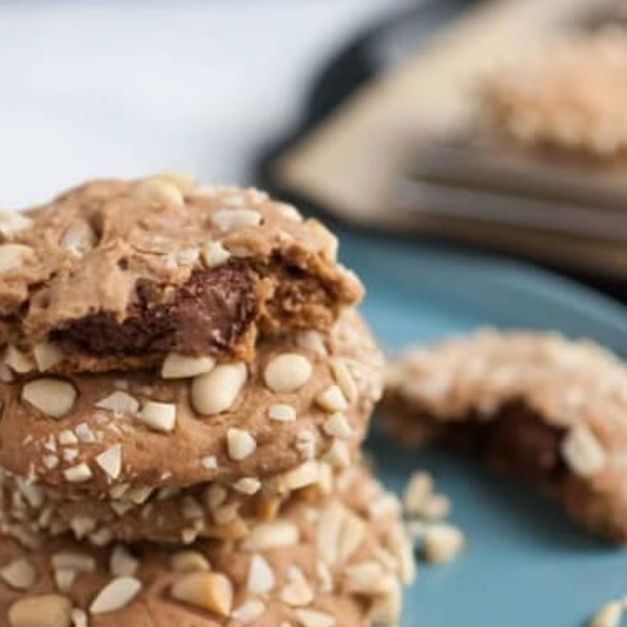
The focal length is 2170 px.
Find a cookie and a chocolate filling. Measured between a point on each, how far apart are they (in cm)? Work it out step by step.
Cookie: pixel (192, 603), depth ≈ 36.1 cm
Chocolate filling: pixel (172, 318), depth ≈ 34.2 cm
Gap across the image ≈ 4.7 cm
Depth gap = 36.1 − 34.2 = 1.9 cm
Distance = √(gap across the image² + depth gap²) = √(4.7² + 1.9²) = 5.1 cm
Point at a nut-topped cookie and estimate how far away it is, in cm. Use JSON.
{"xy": [169, 414], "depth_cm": 34.4}
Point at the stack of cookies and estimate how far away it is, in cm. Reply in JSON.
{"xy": [159, 442], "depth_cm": 34.3}
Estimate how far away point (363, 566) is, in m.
0.38
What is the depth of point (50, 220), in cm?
36.5
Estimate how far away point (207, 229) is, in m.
0.36
